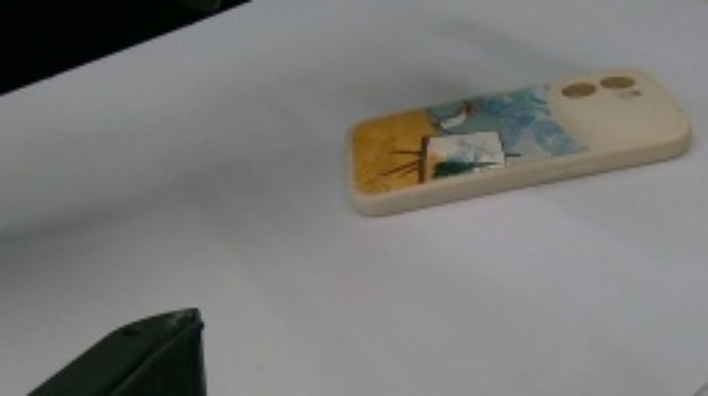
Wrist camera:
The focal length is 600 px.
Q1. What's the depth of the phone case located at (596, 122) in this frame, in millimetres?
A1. 292 millimetres.

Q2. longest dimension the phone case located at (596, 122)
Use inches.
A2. 6.4 inches.

